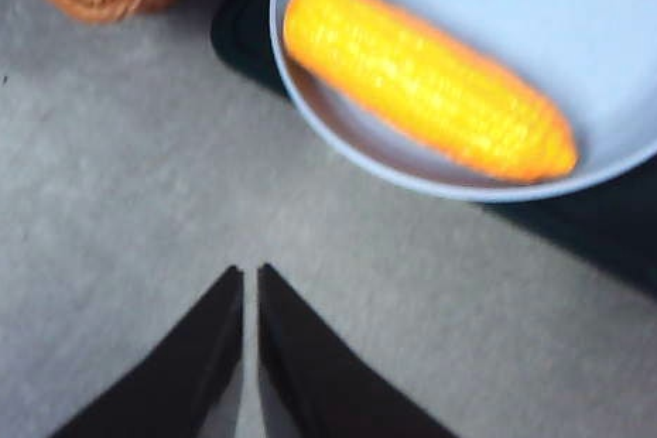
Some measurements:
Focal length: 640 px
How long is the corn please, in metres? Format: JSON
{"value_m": 0.136}
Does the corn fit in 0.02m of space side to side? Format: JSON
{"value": false}
